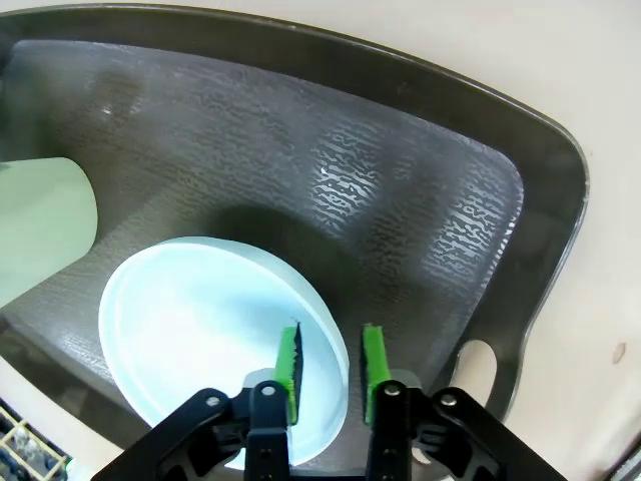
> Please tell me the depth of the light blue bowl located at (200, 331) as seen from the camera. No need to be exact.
18 cm
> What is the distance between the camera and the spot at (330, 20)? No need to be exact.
13 cm
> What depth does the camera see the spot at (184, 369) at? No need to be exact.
18 cm
